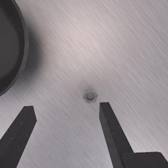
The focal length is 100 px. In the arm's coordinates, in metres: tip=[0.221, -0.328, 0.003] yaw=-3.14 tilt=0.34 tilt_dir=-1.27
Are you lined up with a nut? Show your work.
Nut: at (90, 99)
Where the gripper would land: (74, 97)
Error right in the picture ≈ 0.021 m
Error up in the picture ≈ -0.002 m
Picture right, in the arm's axes = (cos(yaw), sin(yaw)) = (cos(-3.14), sin(-3.14)) = (-1.000, -0.002)
Picture up, in the arm's axes = (-sin(yaw), cos(yaw)) = (0.002, -1.000)
Move = error right × picture right + error up × picture up = 0.021 × (-1.000, -0.002) + (-0.002) × (0.002, -1.000) = (-0.021, 0.002) m
New position = tip + move = (0.221, -0.328) + (-0.021, 0.002) = (0.200, -0.326) m
Distance to move = √((-0.021)² + 0.002²) = 0.021 m
Lined up (within 0.02 m)? 0.021 ≥ 0.02, so no
